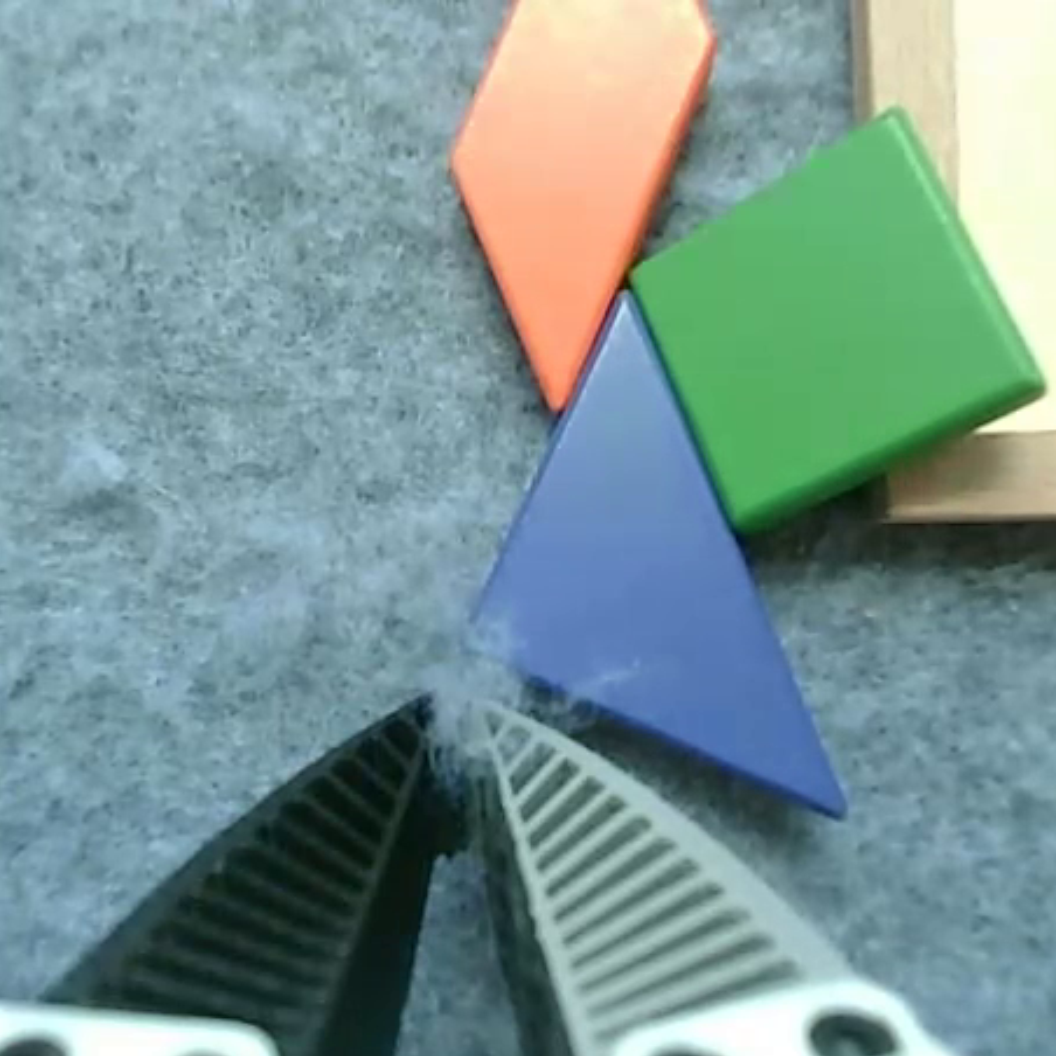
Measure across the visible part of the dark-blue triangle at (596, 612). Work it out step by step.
Physical size ≈ 3.0 cm
Edges: (498, 655), (741, 551)
Size in the image = √((741 - 498)² + (655 - 551)²) = 264 px
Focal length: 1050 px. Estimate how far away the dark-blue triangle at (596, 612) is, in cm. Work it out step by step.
Distance = focal length · physical size / size in the image = 1050 · 3.0 / 264 = 11.9 cm
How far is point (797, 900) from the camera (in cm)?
12.8
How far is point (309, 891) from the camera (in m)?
0.096
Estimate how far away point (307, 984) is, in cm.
8.5
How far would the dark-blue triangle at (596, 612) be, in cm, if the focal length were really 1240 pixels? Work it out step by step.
Distance = focal length · physical size / size in the image = 1240 · 3.0 / 264 = 14.1 cm
